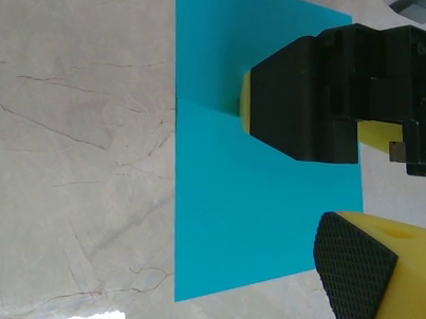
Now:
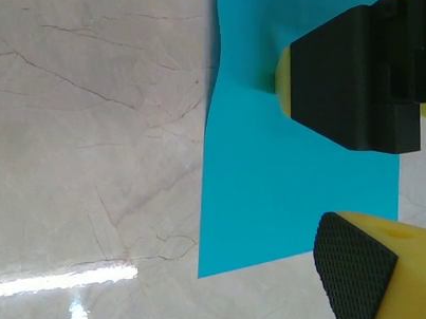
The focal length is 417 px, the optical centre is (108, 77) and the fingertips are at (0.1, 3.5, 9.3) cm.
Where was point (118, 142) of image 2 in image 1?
[90, 179]
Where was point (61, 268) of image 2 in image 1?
[39, 302]
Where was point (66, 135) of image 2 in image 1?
[41, 175]
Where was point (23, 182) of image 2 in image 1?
[2, 219]
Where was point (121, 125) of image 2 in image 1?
[91, 164]
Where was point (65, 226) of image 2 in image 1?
[41, 261]
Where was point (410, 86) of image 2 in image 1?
[345, 101]
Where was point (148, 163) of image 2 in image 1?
[118, 199]
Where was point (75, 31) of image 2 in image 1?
[48, 80]
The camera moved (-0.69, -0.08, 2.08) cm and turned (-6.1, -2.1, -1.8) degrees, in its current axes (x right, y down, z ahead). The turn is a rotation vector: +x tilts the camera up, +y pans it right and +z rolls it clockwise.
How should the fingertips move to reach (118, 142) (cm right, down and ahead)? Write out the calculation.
Same point in image 1: (90, 179)
Lens distortion: small
With the camera's turn undone = (90, 179) rotated by (6.1, 2.1, 1.8) degrees = (103, 133)
Shift in x = 103 - 118 = -15 px
Pixels from centre = 103 - 108 = -5 px
Depth = (focal length * move right - pixels from centre * move ahead) / shift = (417 * (-0.69) - (-5) * 2.08) / (-15) = (-287.73 - (-10.4)) / (-15) = -277.33 / (-15) = 18.5 cm
Right of the camera = (x - centre x) * depth / focal length = (118 - 108) * 18.5 / 417 = 0.4 cm
Down from the camera = (y - centre y) * depth / focal length = (142 - 77) * 18.5 / 417 = 2.9 cm
Offset = (right, down, depth) - fingertips = (0.4, 2.9, 18.5) - (0.1, 3.5, 9.3) = (0.3, -0.6, 9.2) cm
Between the fingers? no
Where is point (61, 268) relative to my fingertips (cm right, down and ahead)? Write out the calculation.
Same point in image 1: (39, 302)
Lens distortion: small
With the camera's turn undone = (39, 302) rotated by (6.1, 2.1, 1.8) degrees = (52, 245)
Shift in y = 245 - 268 = -23 px
Pixels from centre = 245 - 77 = 168 px
Depth = (focal length * move down - pixels from centre * move ahead) / shift = (417 * (-0.08) - 168 * 2.08) / (-23) = (-33.36 - 349.44) / (-23) = -382.8 / (-23) = 16.6 cm
Right of the camera = (x - centre x) * depth / focal length = (61 - 108) * 16.6 / 417 = -1.9 cm
Down from the camera = (y - centre y) * depth / focal length = (268 - 77) * 16.6 / 417 = 7.6 cm
Offset = (right, down, depth) - fingertips = (-1.9, 7.6, 16.6) - (0.1, 3.5, 9.3) = (-2.0, 4.1, 7.3) cm
Between the fingers? no
